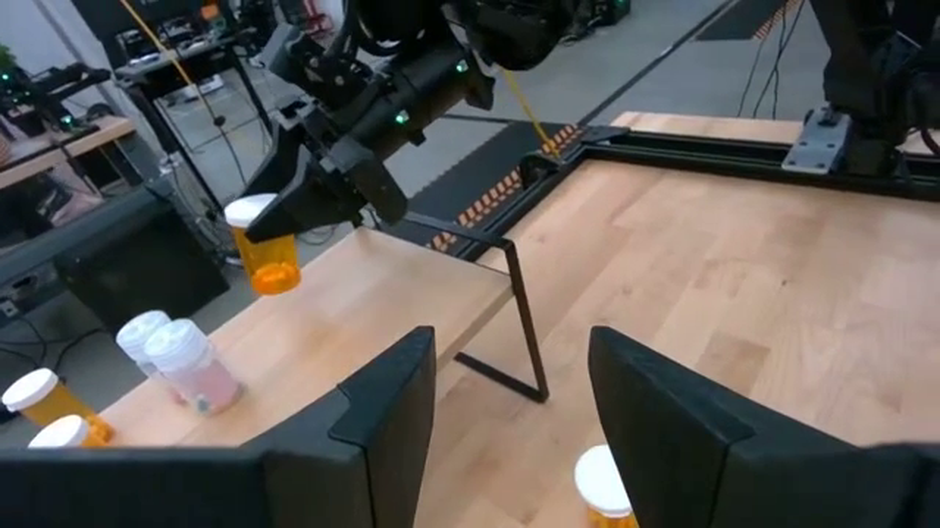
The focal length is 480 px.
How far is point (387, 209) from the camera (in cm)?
30.1
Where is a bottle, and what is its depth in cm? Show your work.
Position in the image: (181, 349)
Endpoints: (162, 327), (225, 406)
Size in the image = sqrt((225 - 162)^2 + (406 - 327)^2) = 101 px
Real size ≈ 6.5 cm
Depth = focal length * real size / size in the image = 480 * 6.5 / 101 = 30.9 cm
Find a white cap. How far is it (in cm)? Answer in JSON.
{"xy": [598, 483], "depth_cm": 30.1}
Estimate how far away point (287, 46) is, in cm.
29.7
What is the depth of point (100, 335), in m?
2.29
